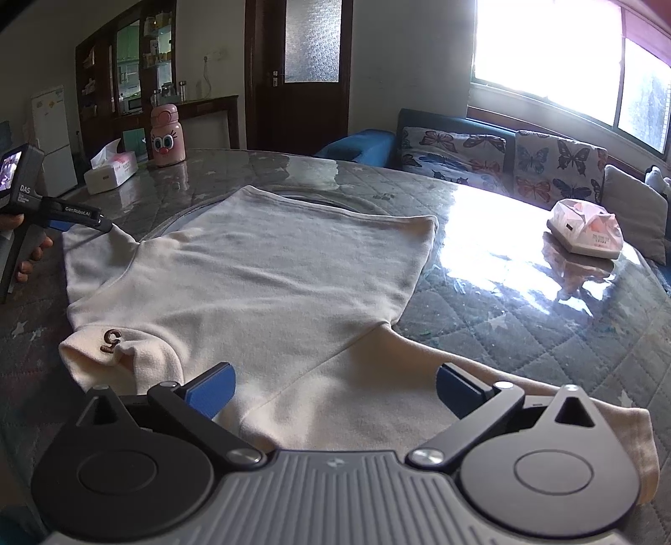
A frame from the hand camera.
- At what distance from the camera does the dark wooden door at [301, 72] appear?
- Roughly 205 cm.
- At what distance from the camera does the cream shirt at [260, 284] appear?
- Roughly 27 cm.
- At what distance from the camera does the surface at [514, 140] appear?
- Roughly 139 cm.
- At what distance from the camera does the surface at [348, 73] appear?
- Roughly 170 cm.
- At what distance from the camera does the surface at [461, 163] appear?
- Roughly 150 cm.
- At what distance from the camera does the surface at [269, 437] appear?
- Roughly 14 cm.
